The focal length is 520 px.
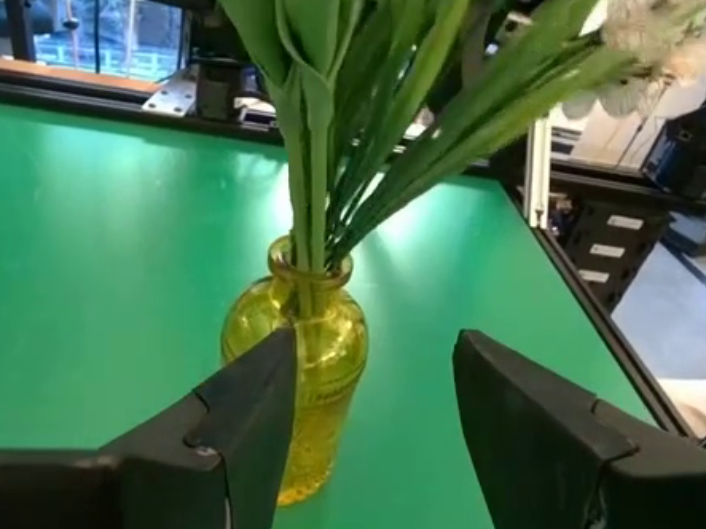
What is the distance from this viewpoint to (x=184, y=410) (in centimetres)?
7.0

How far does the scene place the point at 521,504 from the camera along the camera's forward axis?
0.257 ft

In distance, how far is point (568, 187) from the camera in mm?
719

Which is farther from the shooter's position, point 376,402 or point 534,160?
point 534,160

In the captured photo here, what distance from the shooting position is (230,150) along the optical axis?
2.041 ft

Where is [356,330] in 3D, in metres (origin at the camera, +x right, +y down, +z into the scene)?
(0.001, 0.025, 0.193)

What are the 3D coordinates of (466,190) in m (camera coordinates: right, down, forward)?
(0.146, -0.097, 0.688)

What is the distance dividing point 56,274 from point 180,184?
0.617 ft

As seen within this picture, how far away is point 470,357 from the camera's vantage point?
0.315 feet

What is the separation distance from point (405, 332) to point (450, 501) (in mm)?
143

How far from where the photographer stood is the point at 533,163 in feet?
2.019

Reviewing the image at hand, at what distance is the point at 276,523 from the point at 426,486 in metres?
0.089

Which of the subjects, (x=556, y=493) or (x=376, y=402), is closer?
(x=556, y=493)

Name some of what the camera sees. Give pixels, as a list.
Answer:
- vase (306, 349)

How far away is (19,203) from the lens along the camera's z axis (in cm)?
43.4

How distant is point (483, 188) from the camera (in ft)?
2.319

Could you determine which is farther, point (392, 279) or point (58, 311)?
point (392, 279)

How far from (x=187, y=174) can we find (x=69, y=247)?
0.179 metres
